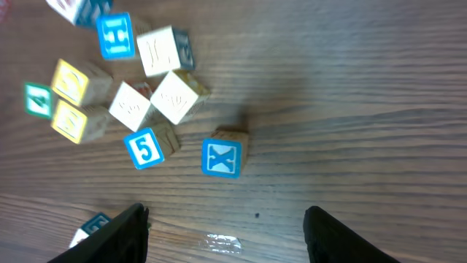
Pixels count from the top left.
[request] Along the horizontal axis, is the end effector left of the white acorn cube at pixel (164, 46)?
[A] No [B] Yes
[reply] A
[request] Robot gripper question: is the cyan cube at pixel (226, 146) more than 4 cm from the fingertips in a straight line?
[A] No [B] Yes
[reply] B
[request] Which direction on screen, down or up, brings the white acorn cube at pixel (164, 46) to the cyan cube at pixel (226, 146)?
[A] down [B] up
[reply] A
